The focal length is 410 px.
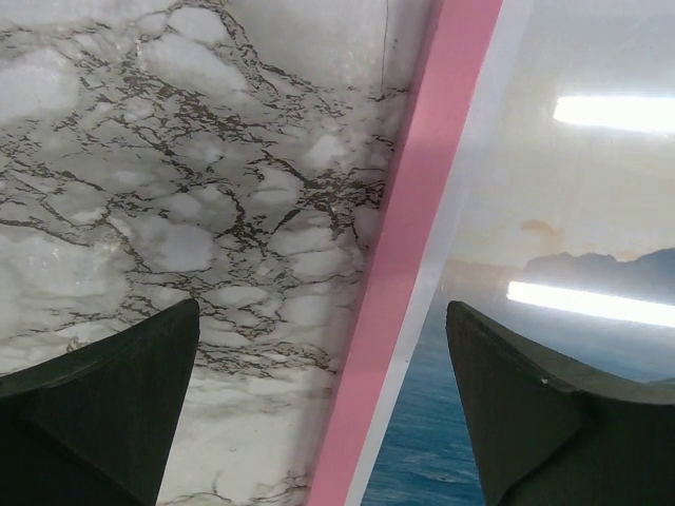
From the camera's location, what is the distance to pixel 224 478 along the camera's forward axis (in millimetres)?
227

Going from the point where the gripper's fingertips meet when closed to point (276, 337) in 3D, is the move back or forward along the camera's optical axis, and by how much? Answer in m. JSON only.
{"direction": "forward", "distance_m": 0.048}

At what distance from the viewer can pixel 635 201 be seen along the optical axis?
0.198m

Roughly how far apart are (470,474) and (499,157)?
0.653 ft

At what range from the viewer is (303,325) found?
19.9 centimetres

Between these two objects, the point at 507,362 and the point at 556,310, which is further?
the point at 556,310

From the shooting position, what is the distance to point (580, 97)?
6.92 inches

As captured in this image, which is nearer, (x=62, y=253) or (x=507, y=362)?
(x=507, y=362)

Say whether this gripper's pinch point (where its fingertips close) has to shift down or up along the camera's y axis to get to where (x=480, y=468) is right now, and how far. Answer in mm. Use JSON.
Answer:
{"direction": "down", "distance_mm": 39}

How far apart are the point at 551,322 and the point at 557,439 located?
0.165m

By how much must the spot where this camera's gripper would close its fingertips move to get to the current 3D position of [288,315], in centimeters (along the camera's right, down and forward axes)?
(-1.8, 0.8, 4.5)

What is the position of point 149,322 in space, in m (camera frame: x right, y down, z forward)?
(-0.056, 0.019, 0.120)

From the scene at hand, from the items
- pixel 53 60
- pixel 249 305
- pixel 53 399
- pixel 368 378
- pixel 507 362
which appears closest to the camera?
pixel 53 399

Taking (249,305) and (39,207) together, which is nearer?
(39,207)

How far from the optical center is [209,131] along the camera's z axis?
15.2 cm

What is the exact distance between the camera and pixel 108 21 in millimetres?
130

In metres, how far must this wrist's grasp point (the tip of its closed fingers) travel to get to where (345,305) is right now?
0.052

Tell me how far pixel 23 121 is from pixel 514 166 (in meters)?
0.189

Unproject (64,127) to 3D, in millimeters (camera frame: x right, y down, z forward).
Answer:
(-94, -44, 139)

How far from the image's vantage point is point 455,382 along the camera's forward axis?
23.0 cm

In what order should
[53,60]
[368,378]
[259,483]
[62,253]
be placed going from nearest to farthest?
[53,60], [62,253], [368,378], [259,483]

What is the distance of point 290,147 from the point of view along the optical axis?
0.531ft

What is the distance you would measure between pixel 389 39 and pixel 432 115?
0.033 m

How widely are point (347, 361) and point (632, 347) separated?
0.165 metres

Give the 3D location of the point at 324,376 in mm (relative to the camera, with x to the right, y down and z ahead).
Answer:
(-9, 62, 216)

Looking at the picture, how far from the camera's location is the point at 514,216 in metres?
0.194

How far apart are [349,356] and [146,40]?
154mm
